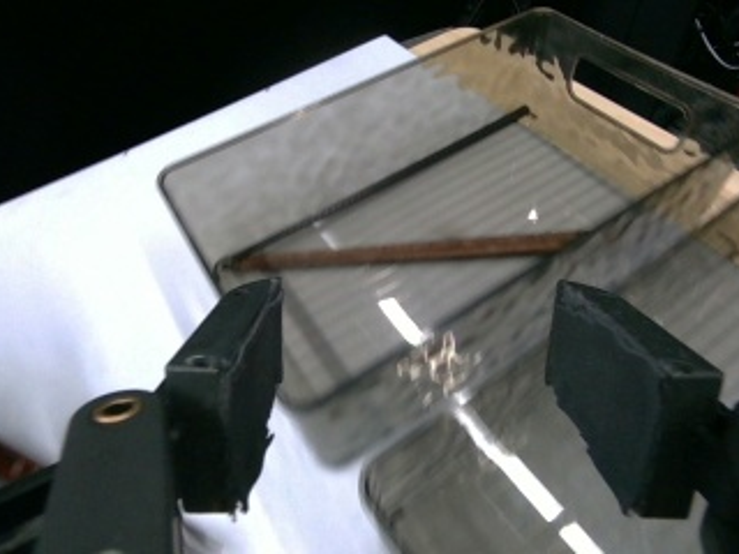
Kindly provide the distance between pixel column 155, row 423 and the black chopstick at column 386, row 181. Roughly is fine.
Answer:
about 29 cm
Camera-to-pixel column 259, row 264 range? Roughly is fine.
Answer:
about 30 cm
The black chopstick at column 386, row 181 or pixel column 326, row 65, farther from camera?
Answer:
pixel column 326, row 65
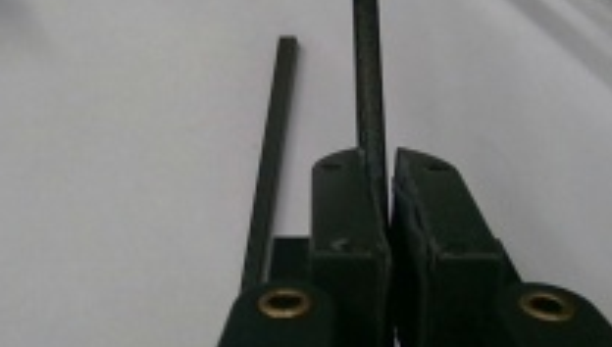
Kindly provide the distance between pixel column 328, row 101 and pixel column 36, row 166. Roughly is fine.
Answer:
about 10 cm
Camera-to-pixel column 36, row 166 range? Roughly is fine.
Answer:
about 21 cm
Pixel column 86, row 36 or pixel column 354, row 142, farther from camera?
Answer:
pixel column 86, row 36
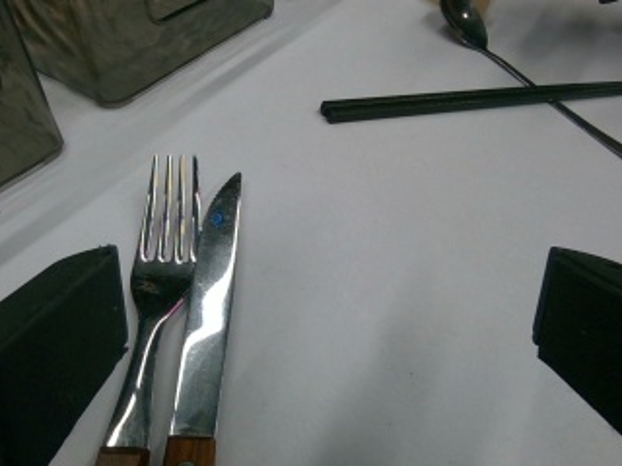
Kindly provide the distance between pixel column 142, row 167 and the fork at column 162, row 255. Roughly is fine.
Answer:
about 5 cm
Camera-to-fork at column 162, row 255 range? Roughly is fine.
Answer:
about 16 cm
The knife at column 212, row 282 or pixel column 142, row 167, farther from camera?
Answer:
pixel column 142, row 167
